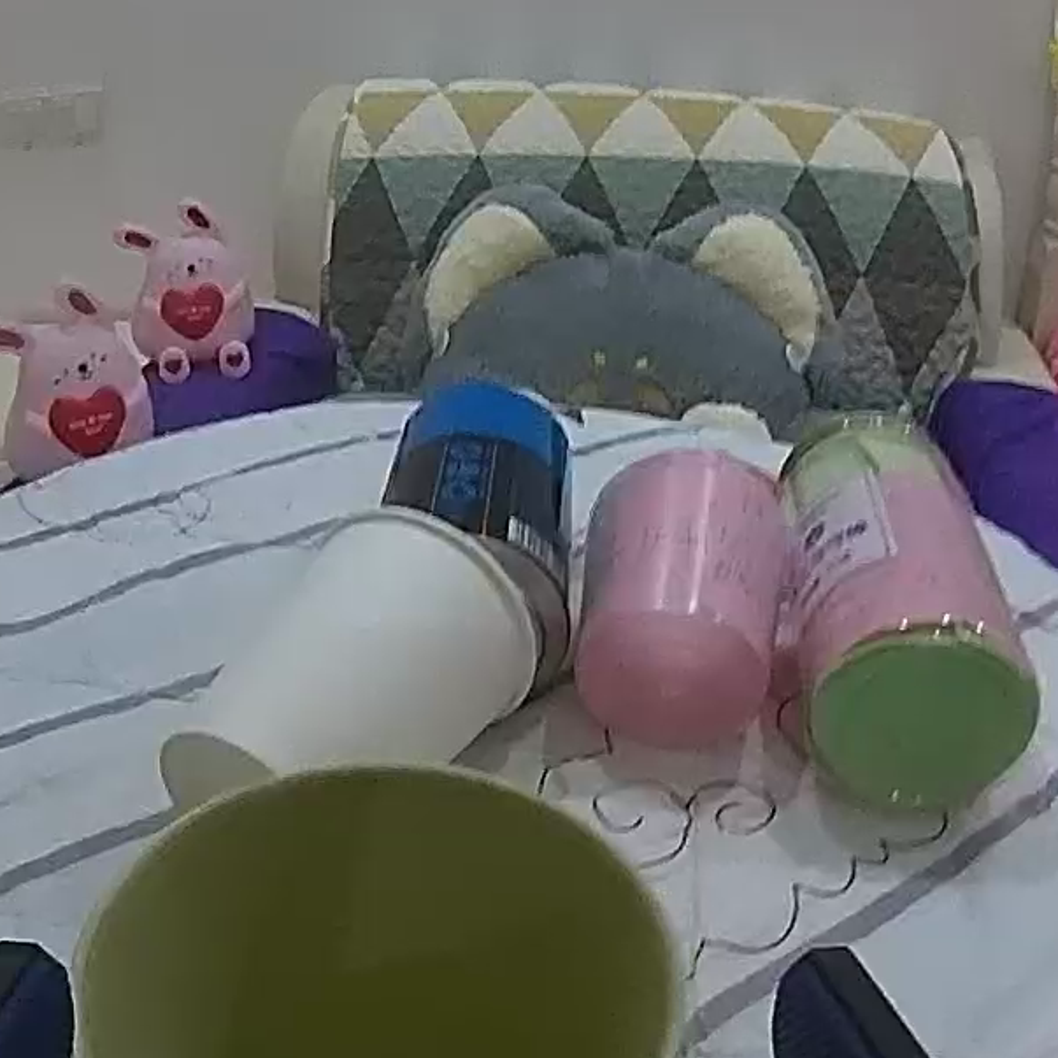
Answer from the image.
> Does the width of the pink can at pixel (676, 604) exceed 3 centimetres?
yes
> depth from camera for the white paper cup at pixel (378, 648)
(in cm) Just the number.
26.8
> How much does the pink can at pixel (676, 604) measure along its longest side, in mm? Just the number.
93
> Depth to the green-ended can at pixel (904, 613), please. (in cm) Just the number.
25.8
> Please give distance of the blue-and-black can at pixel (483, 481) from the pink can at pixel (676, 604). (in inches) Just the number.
2.9
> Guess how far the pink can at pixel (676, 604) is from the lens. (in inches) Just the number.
11.2
